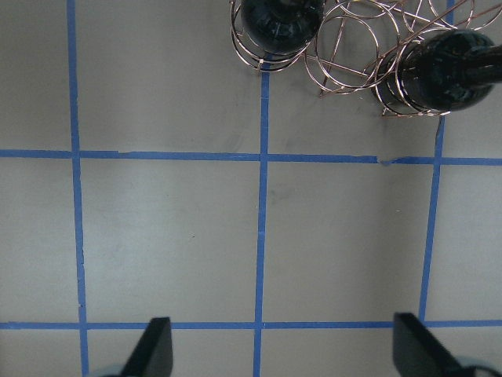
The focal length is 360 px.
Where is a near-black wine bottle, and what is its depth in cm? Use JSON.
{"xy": [281, 27], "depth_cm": 29.2}
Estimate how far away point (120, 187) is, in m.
0.476
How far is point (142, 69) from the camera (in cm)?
45.5
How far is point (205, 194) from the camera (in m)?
0.483
